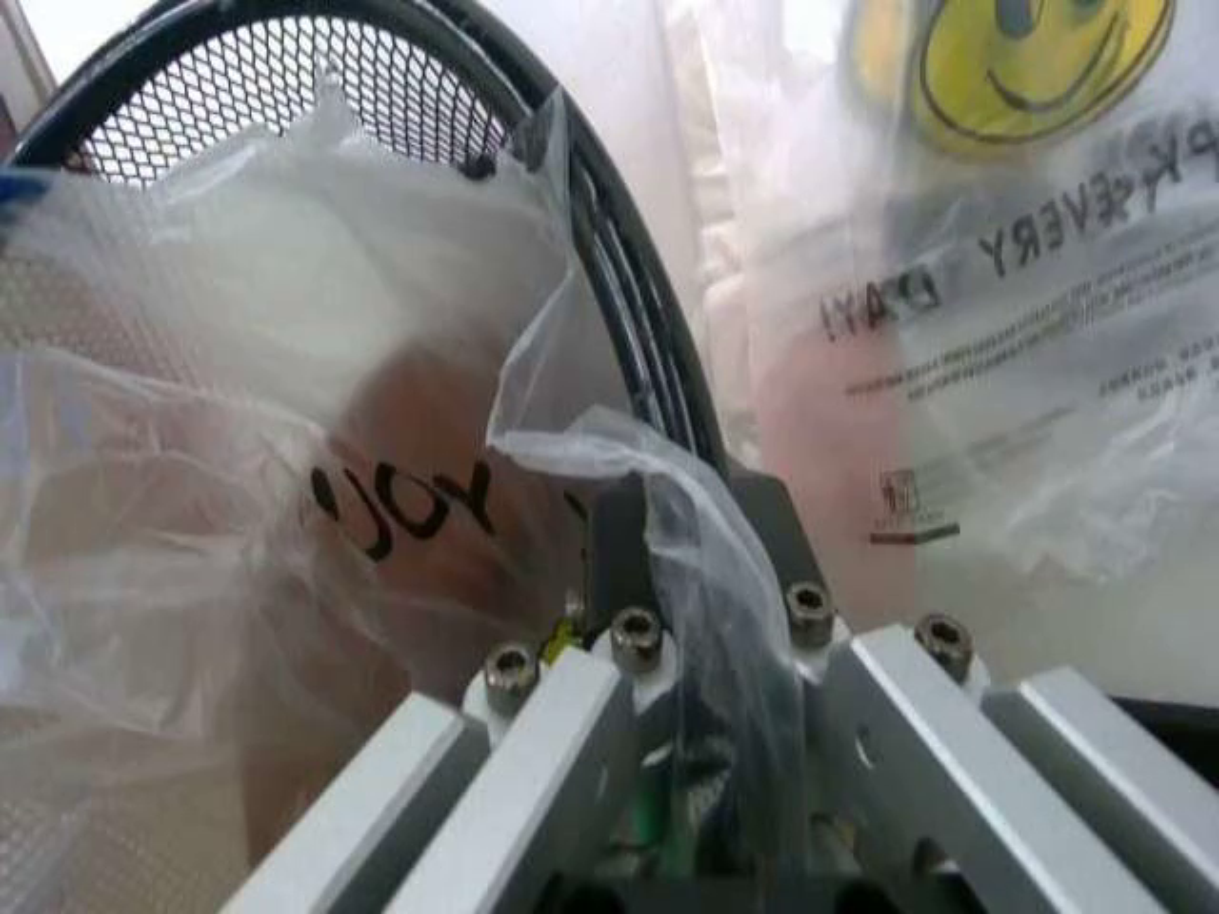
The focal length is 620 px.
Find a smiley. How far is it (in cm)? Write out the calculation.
Location: (1014, 71)
Opposite edges: (915, 76), (1139, 76)
Span in pixels = 1139 - 915 = 224 px
True span ≈ 8.5 cm
Depth = focal length · true span / span in pixels = 620 · 8.5 / 224 = 23.5 cm
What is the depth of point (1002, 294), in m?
0.252
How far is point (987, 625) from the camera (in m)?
0.282
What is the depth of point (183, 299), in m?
0.158
